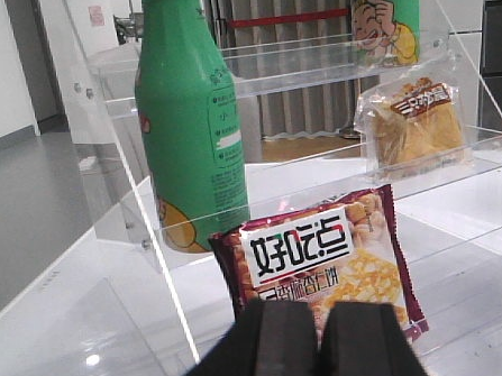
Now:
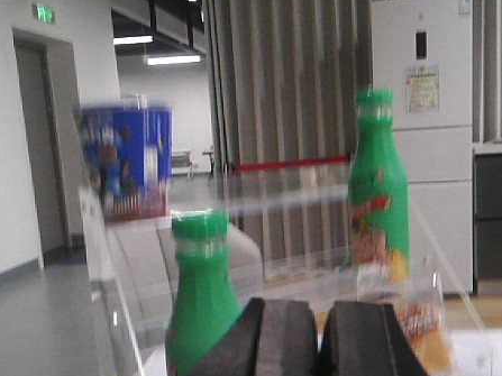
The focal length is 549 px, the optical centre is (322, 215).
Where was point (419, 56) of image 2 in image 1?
out of view
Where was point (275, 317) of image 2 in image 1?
on the gripper
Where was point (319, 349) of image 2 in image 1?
on the gripper
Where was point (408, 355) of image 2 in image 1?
on the gripper
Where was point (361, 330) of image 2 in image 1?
on the gripper
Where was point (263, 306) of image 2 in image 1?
on the gripper
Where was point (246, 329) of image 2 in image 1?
on the gripper
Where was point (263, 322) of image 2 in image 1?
on the gripper
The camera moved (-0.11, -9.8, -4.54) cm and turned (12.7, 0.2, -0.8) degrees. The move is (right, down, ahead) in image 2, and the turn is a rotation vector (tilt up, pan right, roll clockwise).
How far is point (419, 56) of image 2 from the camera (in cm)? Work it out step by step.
Match in image 1: out of view, so can't triangulate
Estimated depth ~ 297.9 cm
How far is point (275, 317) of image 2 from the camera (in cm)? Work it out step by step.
Match in image 1: it moves with the camera, so can't triangulate
Estimated depth ~ 10.5 cm
